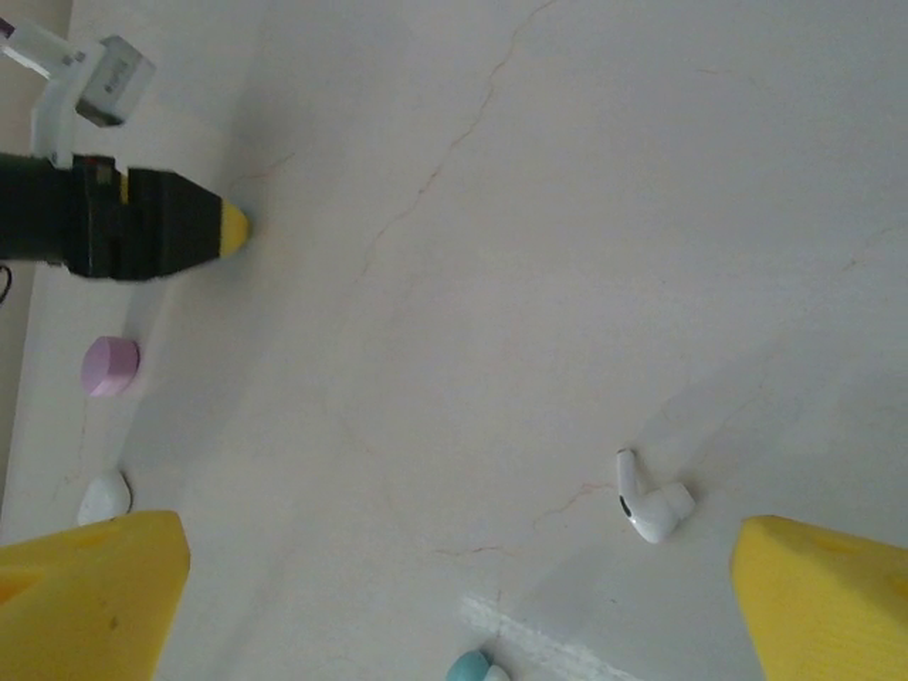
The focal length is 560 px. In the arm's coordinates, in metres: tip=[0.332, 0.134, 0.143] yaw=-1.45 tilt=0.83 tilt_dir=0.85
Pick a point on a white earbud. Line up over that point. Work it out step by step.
White earbud: pixel (657, 511)
Going straight down, the gripper lands at: (671, 473)
Gap right in the image ≈ -0.005 m
Gap up in the image ≈ -0.013 m
Image right, in the arm's axes = (cos(yaw), sin(yaw)) = (cos(-1.45), sin(-1.45)) = (0.121, -0.993)
Image up, in the arm's axes = (-sin(yaw), cos(yaw)) = (0.993, 0.121)
Move = gap right · image right + gap up · image up = -0.005 · (0.121, -0.993) + (-0.013) · (0.993, 0.121) = (-0.014, 0.003) m
New position = tip + move = (0.332, 0.134) + (-0.014, 0.003) = (0.318, 0.137) m
Length of the move = √((-0.014)² + 0.003²) = 0.014 m
Lined up already (within 0.02 m)? 0.014 < 0.02, so yes
